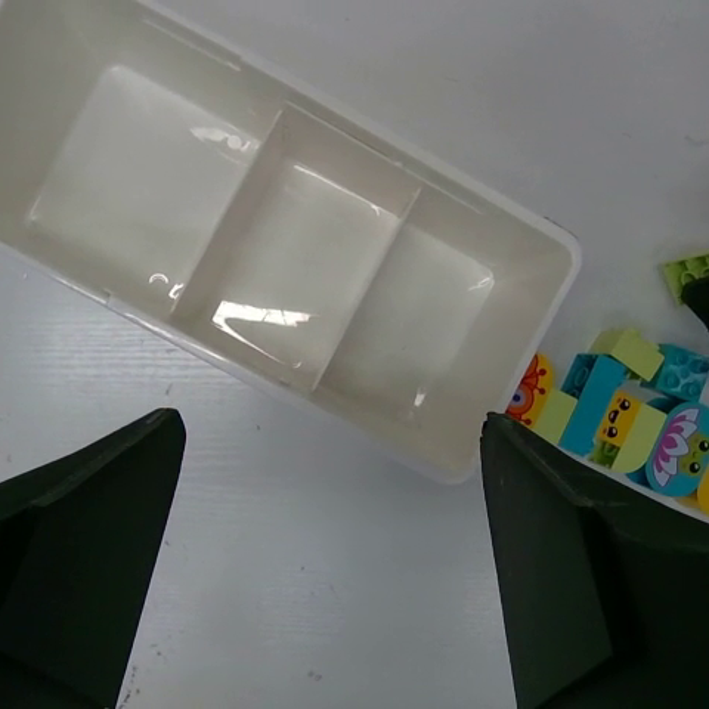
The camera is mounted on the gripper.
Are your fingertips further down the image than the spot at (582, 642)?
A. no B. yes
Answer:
A.
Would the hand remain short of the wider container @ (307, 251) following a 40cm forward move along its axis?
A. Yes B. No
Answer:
B.
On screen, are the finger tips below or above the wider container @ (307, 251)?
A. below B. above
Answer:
A.
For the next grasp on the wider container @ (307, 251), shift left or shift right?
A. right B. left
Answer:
B.
